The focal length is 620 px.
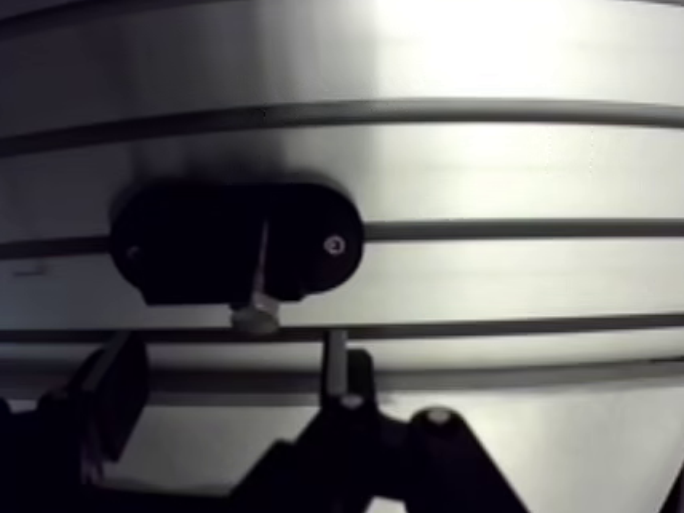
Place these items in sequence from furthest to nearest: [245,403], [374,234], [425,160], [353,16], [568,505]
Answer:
[568,505] > [245,403] > [374,234] > [425,160] > [353,16]

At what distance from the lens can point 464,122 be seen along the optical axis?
22.1 cm

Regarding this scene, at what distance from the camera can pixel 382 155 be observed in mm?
228

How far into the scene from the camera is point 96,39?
0.205m

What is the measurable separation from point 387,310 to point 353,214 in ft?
0.168

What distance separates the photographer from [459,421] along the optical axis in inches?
4.84

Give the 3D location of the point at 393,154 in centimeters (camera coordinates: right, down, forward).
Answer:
(1.9, -3.8, 22.8)

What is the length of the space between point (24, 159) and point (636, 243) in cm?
26.2

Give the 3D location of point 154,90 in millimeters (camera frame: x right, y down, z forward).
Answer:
(-70, -63, 216)

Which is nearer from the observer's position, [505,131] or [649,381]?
[505,131]

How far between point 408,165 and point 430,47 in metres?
0.047

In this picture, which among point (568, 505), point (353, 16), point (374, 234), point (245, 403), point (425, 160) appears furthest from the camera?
point (568, 505)

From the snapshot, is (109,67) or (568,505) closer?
(109,67)

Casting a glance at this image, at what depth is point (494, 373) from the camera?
0.915ft

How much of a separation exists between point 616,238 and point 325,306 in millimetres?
129

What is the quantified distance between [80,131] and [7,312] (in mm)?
107

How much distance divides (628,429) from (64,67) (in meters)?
0.308

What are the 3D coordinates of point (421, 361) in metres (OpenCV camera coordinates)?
(0.036, 0.048, 0.278)

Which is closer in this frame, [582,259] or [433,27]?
[433,27]

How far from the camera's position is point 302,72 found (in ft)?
0.694

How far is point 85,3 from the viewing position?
0.668 feet

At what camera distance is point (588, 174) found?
0.228 metres

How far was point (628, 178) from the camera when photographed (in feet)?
0.744
